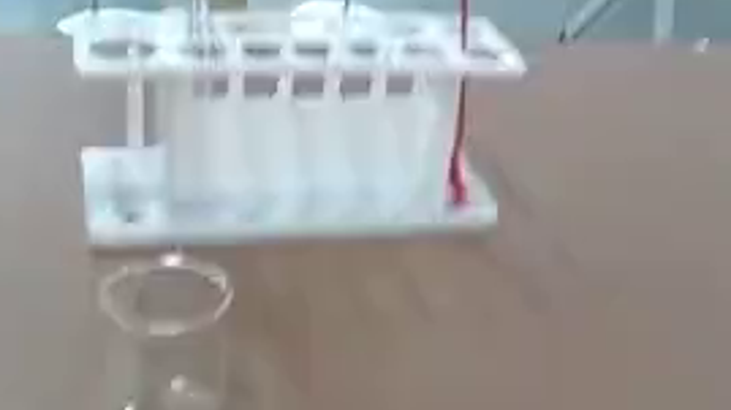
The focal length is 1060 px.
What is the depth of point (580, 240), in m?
0.584
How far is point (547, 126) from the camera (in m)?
0.714
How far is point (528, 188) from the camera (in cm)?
63.4
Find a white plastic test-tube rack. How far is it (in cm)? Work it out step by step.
Pixel: (302, 123)
Endpoints: (291, 12), (297, 238)
Apparent span = √((297 - 291)² + (238 - 12)²) = 226 px
True span ≈ 11.8 cm
Distance = focal length · true span / apparent span = 1060 · 11.8 / 226 = 55.3 cm
